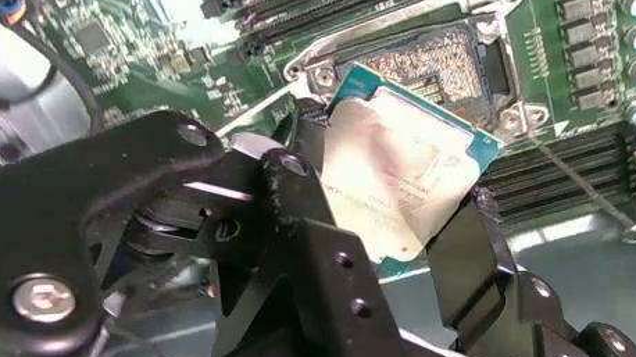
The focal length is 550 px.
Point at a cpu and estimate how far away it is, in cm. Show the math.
Position in the image: (400, 175)
Endpoints: (325, 137), (453, 210)
Apparent span = sqrt((453 - 325)**2 + (210 - 137)**2) = 147 px
Real span ~ 4.0 cm
Distance from the camera = focal length * real span / apparent span = 550 * 4.0 / 147 = 15.0 cm
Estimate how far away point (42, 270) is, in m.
0.063
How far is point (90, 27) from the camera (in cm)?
22.9
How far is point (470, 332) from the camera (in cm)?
12.2
